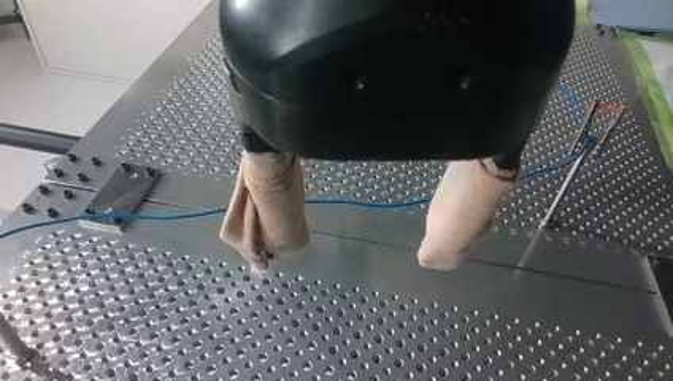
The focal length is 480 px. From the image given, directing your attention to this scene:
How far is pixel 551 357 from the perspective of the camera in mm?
451

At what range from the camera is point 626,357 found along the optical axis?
0.457m

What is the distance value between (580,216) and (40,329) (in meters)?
0.590

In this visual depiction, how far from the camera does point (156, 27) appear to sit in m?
1.707

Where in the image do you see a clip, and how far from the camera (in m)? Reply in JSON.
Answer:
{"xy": [605, 108], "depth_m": 0.464}

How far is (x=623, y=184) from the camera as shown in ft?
2.102

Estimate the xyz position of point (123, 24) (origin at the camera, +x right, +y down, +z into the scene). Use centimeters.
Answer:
(-77.8, -64.3, 172.1)

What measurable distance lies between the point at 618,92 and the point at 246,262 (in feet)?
2.280

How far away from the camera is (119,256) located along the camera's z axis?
1.622 ft

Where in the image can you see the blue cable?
(373, 203)

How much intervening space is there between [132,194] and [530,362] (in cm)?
45.5

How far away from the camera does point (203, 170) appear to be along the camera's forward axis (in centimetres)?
59.7

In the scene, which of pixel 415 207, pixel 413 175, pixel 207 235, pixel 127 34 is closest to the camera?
pixel 207 235

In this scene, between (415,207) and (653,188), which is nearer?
(415,207)

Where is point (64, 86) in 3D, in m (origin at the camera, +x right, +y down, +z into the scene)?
(-1.076, -0.461, 1.874)

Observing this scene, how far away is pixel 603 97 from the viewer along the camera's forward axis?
2.633ft

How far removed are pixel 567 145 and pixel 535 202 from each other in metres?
0.150

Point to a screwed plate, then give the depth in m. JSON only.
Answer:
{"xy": [119, 191], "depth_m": 0.554}

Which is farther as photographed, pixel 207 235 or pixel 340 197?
pixel 340 197

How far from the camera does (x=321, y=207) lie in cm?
56.8
